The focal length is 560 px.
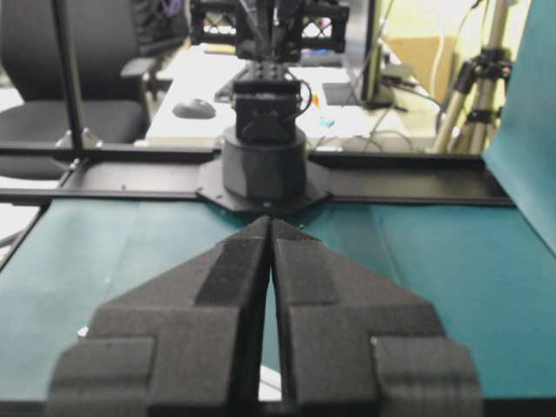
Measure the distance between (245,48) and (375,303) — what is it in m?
0.694

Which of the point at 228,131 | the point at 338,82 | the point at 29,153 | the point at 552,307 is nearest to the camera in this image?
the point at 552,307

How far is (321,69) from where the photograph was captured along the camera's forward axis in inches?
61.99

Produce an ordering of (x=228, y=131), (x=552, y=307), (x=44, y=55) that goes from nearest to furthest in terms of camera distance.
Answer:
(x=552, y=307)
(x=228, y=131)
(x=44, y=55)

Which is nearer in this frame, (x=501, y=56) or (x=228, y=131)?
(x=228, y=131)

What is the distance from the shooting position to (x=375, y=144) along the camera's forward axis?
1136 mm

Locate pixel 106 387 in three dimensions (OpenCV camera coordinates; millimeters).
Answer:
(-20, 20, 67)

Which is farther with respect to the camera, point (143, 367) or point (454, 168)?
point (454, 168)

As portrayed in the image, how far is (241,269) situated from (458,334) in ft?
1.723

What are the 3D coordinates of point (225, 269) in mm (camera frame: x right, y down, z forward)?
(-9, 10, 106)

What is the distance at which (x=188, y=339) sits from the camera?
0.075 meters

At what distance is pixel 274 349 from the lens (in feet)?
1.796

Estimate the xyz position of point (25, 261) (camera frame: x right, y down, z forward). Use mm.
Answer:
(-301, 54, 683)

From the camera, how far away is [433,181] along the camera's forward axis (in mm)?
893

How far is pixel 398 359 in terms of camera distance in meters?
0.072

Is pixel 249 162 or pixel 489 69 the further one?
pixel 489 69

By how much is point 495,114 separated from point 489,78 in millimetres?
70

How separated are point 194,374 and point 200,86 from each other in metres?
1.435

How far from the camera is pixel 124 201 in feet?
2.686

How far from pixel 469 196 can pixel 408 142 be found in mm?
324

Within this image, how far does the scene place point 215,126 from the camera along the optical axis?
123.8 centimetres

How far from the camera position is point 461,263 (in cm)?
69.4

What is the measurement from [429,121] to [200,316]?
1.212 meters
